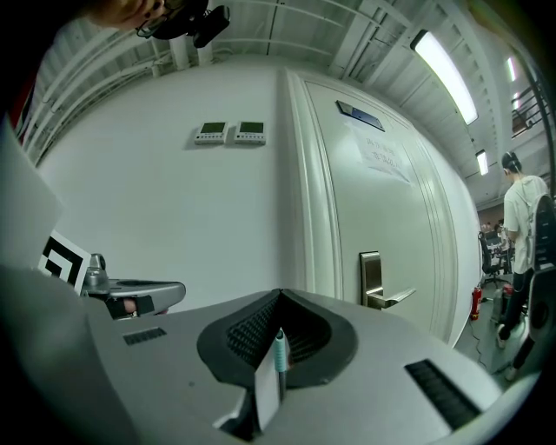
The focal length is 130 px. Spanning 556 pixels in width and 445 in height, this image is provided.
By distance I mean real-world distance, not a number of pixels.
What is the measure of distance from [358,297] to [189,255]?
41.7cm

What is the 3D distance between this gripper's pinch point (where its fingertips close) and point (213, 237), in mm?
200

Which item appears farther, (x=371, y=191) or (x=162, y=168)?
(x=371, y=191)

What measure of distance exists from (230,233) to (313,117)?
0.495 m

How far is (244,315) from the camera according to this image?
65mm

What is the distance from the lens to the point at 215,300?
22.5 centimetres

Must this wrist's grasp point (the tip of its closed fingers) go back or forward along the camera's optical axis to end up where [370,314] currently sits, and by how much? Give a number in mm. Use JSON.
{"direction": "back", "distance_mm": 51}

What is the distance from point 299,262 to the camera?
0.264m

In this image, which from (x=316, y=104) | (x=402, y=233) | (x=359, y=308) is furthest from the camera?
(x=316, y=104)

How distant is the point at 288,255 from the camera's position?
0.276 metres

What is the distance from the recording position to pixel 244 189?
29.3 centimetres

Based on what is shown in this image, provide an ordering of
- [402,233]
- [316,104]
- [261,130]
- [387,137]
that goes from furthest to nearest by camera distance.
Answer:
[387,137], [316,104], [402,233], [261,130]

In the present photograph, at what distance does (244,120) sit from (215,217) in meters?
0.305

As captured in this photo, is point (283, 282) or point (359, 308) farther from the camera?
point (283, 282)

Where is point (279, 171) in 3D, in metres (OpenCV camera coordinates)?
(-0.003, -0.129, 0.320)

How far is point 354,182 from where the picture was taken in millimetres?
369

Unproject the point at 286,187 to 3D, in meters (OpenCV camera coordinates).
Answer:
(0.014, -0.086, 0.313)

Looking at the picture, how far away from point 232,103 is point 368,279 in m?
0.708

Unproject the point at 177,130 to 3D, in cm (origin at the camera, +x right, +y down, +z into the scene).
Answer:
(-32.1, -28.7, 29.8)

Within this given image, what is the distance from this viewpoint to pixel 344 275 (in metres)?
0.295

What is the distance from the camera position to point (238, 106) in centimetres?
36.0

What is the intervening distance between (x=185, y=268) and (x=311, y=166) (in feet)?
1.253

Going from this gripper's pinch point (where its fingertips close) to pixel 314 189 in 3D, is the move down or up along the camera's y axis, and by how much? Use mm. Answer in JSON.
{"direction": "up", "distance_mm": 135}

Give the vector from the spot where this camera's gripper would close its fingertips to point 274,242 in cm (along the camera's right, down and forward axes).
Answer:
(-0.5, -1.1, 17.1)

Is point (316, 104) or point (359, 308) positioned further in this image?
point (316, 104)

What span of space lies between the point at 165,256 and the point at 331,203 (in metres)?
0.412

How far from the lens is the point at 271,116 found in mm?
369
